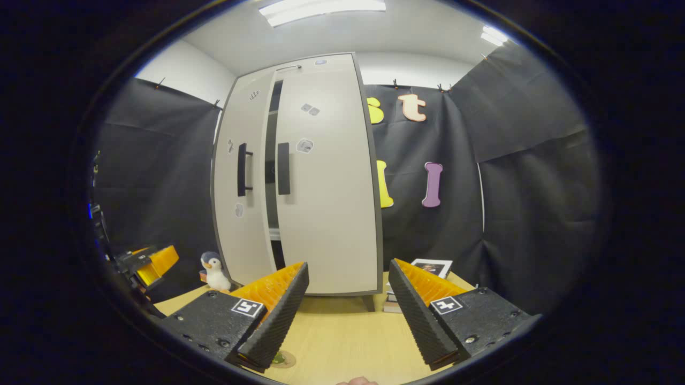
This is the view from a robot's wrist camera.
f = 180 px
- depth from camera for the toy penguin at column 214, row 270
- 0.441 metres.
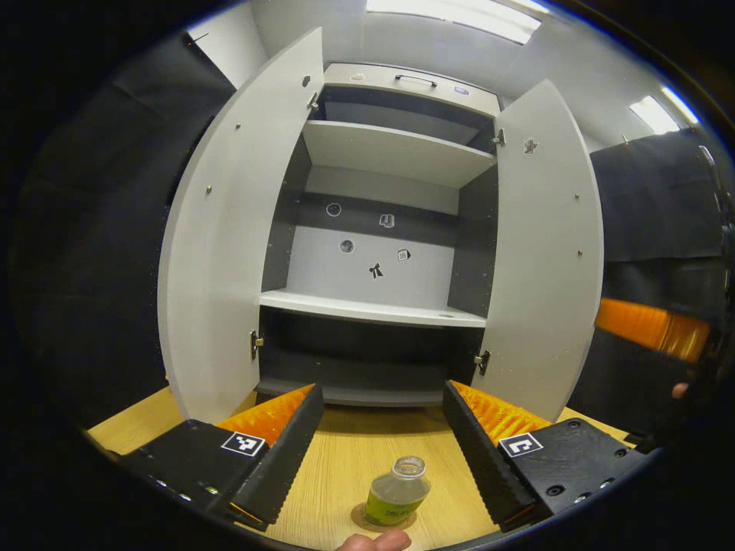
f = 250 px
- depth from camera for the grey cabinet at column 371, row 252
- 0.687 metres.
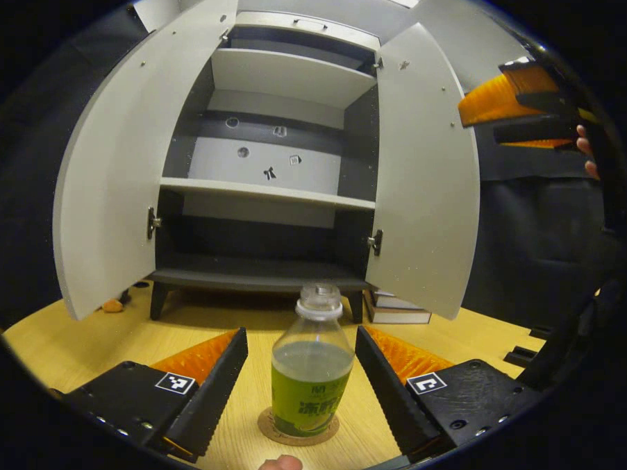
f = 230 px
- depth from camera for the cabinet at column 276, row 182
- 0.656 metres.
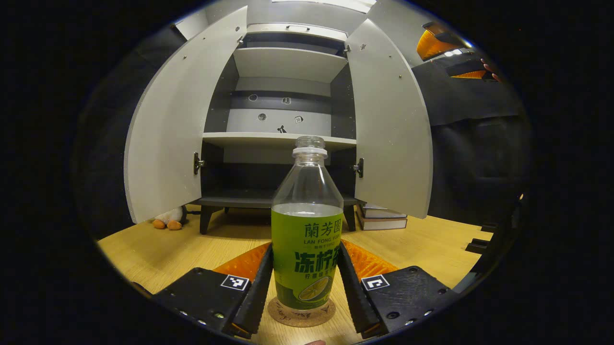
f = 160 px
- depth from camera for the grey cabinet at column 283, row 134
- 0.376 metres.
